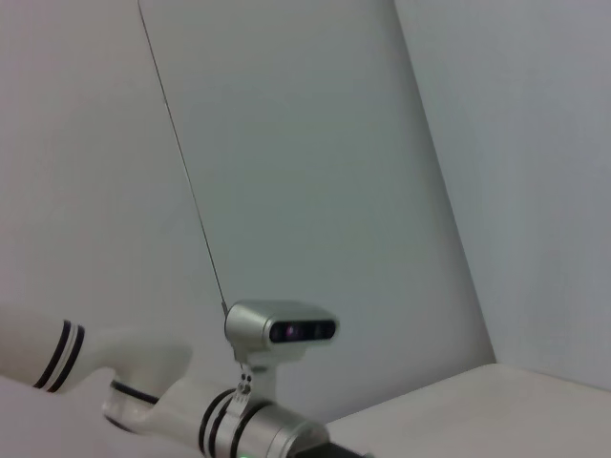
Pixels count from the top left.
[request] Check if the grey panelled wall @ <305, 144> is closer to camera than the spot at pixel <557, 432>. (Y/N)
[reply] N
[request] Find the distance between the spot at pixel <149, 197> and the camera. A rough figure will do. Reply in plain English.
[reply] The spot at pixel <149, 197> sits 77 centimeters from the camera.
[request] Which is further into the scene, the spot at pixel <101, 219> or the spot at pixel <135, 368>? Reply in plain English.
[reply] Between the spot at pixel <101, 219> and the spot at pixel <135, 368>, the one lying at greater depth is the spot at pixel <101, 219>.
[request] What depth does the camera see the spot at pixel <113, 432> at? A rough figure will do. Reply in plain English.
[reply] The range from the camera to the spot at pixel <113, 432> is 76 centimeters.
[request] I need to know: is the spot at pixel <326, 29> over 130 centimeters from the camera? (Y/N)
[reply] N
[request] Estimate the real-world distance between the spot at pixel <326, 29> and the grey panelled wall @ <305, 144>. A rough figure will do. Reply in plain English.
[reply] Measured in 3D, the distance from the spot at pixel <326, 29> to the grey panelled wall @ <305, 144> is 17 centimeters.
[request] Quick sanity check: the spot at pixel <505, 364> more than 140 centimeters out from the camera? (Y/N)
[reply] N
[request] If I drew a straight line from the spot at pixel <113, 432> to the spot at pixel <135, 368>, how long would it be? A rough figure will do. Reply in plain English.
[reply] The straight-line distance between the spot at pixel <113, 432> and the spot at pixel <135, 368> is 32 centimeters.
